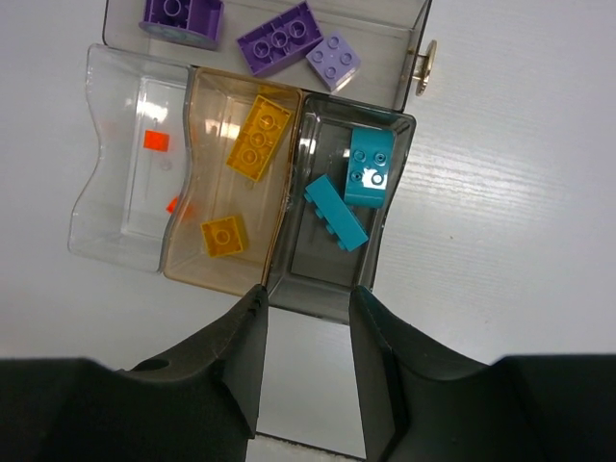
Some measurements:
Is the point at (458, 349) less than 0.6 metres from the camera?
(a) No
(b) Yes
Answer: (b) Yes
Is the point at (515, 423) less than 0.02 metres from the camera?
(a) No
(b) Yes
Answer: (a) No
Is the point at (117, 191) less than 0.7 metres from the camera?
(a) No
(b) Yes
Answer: (b) Yes
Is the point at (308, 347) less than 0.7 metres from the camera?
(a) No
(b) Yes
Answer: (b) Yes
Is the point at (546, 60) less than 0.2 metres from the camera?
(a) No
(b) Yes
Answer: (a) No
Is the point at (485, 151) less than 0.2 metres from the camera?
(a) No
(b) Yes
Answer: (a) No
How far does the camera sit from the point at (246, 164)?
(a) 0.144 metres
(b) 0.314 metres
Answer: (b) 0.314 metres
